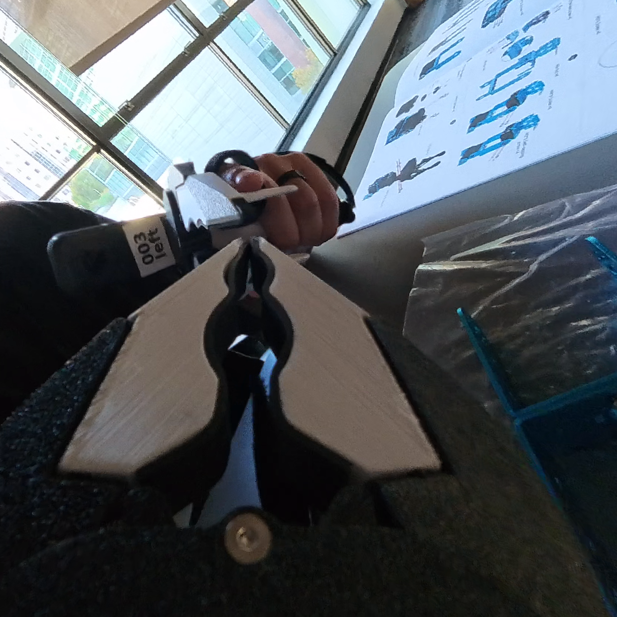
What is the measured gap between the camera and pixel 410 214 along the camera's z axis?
1.033ft

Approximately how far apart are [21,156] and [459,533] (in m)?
2.17

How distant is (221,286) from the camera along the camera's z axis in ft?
0.34

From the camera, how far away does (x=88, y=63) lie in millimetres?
1630

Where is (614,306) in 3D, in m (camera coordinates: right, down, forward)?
(0.116, -0.003, 0.175)

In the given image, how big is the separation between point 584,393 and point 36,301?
0.36 meters

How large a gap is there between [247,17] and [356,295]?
3.41m

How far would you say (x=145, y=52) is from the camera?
212.1cm

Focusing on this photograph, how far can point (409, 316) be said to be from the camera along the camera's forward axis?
24.6cm

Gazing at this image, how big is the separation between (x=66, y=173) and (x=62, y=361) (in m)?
1.82

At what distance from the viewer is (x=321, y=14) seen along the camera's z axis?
3.58 m

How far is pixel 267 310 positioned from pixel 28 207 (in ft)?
1.23

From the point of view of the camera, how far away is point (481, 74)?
36.2 cm

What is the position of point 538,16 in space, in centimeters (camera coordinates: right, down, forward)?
(18.9, -24.8, 35.1)

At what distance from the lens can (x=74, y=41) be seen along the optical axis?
1599 mm

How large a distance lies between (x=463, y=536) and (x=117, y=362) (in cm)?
6.6

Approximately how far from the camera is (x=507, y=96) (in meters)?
0.32

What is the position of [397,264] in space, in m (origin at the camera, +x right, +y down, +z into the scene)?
(0.058, -0.032, 0.285)
